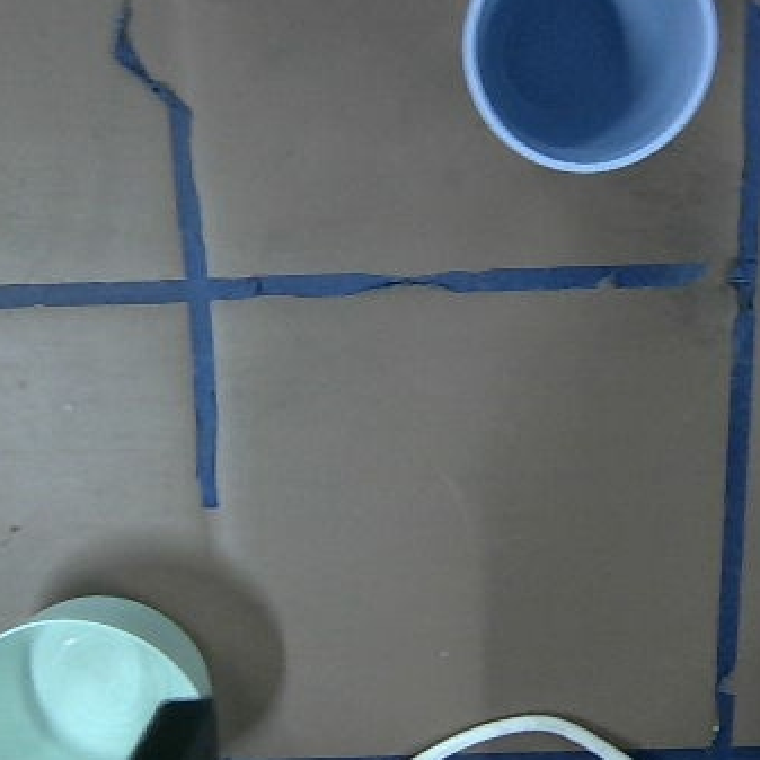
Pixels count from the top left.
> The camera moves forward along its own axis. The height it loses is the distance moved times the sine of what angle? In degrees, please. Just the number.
73
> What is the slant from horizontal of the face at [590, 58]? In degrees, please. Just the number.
6
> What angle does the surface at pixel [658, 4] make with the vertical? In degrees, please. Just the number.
5
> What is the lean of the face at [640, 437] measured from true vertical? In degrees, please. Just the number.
90
